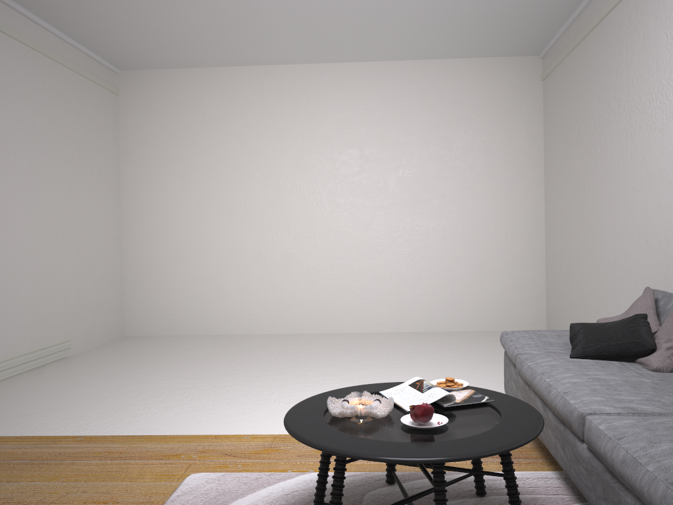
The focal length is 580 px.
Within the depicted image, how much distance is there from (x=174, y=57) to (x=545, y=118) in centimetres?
429

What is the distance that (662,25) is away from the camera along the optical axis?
3882 mm

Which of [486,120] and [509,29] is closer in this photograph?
[509,29]

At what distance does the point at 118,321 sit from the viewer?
6.94 m

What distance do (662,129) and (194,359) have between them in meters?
4.38

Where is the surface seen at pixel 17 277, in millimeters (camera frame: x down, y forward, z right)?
(208, 5054, -2972)

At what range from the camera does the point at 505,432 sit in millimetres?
1914

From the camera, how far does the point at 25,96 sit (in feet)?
17.1

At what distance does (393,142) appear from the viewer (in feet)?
22.6

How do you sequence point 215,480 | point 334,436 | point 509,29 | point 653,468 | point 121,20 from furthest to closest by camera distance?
1. point 509,29
2. point 121,20
3. point 215,480
4. point 334,436
5. point 653,468

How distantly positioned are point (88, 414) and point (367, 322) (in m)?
3.67

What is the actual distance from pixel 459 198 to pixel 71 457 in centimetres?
500

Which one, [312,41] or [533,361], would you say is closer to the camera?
[533,361]

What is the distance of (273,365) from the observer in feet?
17.0

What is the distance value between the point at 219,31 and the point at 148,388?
3532 mm

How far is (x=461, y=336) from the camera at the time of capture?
6.51 m

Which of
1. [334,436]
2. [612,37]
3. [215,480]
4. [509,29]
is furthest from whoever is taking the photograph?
[509,29]

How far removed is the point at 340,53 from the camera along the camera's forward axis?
6.57 metres

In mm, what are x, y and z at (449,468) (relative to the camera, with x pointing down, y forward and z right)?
(782, 2115, 328)

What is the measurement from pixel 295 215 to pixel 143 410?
351 centimetres

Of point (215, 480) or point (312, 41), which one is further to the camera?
point (312, 41)

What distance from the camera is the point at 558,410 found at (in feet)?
7.88

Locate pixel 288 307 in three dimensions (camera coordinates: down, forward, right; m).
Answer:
(0.65, 6.99, -0.86)
